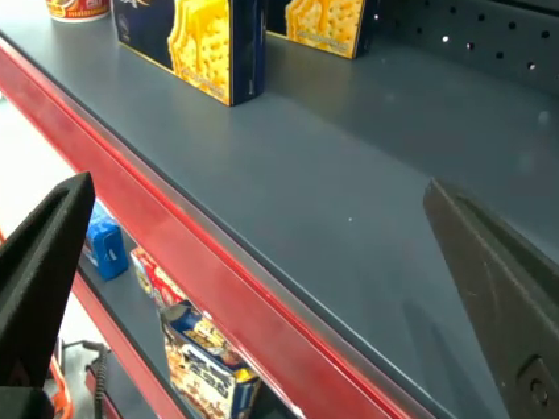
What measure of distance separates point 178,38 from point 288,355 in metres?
0.243

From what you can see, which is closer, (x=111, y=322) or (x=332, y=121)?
(x=332, y=121)

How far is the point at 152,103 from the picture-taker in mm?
324

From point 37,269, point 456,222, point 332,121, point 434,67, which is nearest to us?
point 37,269

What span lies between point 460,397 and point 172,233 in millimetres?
169

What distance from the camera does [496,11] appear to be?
0.366 m

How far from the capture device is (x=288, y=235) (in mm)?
240

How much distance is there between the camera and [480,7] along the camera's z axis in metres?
0.371

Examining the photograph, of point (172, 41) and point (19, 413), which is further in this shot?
point (172, 41)

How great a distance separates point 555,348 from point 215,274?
0.183 metres

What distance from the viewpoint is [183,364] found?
0.487 m

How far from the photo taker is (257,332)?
0.230m

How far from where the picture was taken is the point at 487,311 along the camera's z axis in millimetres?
99

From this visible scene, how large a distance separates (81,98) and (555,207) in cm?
33.1

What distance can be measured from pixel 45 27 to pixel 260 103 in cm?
25.4

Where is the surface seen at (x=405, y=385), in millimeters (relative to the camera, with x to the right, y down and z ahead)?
(52, 73, 188)

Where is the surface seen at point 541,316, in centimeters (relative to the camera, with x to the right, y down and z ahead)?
(4.6, 1.9, 8.3)

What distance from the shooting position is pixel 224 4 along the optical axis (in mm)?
275

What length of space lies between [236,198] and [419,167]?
121 mm

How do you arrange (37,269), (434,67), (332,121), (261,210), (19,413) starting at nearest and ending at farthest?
1. (19,413)
2. (37,269)
3. (261,210)
4. (332,121)
5. (434,67)

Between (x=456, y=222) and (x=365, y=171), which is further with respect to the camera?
(x=365, y=171)

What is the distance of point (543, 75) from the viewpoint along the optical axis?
36.4 cm

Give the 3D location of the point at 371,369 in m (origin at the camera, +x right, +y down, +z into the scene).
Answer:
(0.039, 0.069, 0.194)
